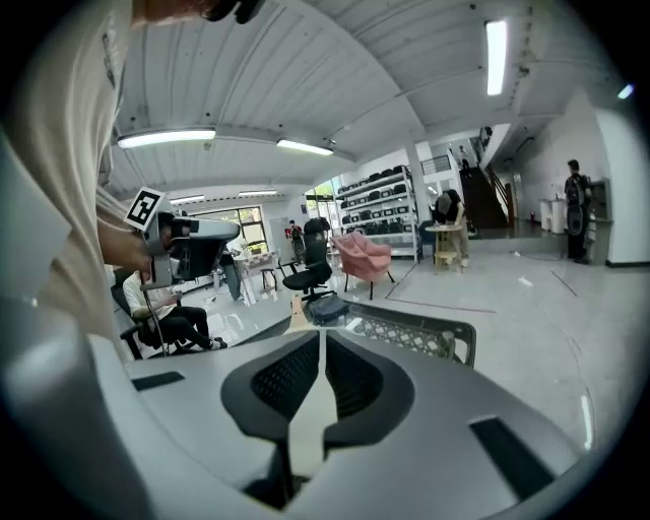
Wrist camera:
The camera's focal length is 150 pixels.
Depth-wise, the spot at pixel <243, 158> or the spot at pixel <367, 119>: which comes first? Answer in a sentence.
Weighing the spot at pixel <243, 158> against the spot at pixel <367, 119> for camera distance, the nearer is the spot at pixel <367, 119>.
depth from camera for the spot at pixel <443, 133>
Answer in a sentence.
In camera coordinates, the spot at pixel <443, 133> has a depth of 2.12 m.
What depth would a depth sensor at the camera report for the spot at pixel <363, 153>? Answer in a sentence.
Measured from the camera, the spot at pixel <363, 153> is 3.52 m away.
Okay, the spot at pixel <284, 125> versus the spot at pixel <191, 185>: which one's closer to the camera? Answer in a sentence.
Looking at the spot at pixel <284, 125> and the spot at pixel <191, 185>, the camera sits closer to the spot at pixel <284, 125>.
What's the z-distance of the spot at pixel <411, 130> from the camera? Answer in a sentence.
The camera is separated from the spot at pixel <411, 130> by 2.46 m.
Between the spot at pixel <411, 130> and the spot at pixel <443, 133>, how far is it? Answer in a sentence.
The 3D distance between the spot at pixel <443, 133> and the spot at pixel <411, 130> comes to 0.67 m.
